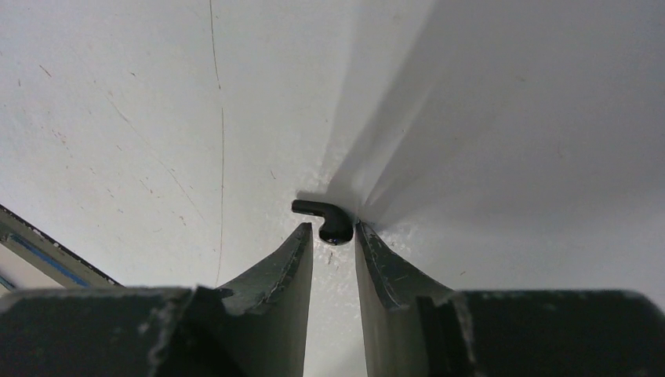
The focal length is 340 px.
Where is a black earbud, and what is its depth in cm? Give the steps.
Location: (336, 231)
Endpoints: (306, 200), (348, 241)
Span in pixels = sqrt((348 - 306)^2 + (241 - 200)^2) = 59 px
Physical span: about 2.7 cm
Depth = focal length * physical span / span in pixels = 340 * 2.7 / 59 = 15.6 cm
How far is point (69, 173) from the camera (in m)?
0.247
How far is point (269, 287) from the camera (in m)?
0.078
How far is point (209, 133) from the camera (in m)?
0.157
